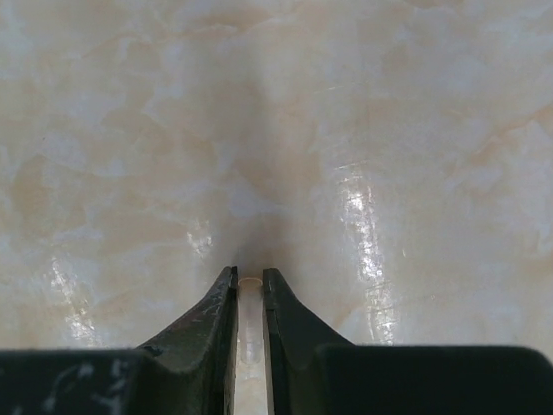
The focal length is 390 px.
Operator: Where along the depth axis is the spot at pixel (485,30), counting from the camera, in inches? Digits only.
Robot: 5.2
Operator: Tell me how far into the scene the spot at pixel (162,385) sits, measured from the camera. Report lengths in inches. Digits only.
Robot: 1.5
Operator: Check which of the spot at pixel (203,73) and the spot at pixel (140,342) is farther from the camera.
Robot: spot at pixel (140,342)
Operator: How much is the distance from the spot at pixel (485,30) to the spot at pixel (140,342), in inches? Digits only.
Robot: 6.7
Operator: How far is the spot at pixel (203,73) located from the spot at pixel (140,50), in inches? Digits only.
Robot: 0.9
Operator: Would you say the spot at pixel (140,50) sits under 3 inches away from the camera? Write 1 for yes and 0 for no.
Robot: 0
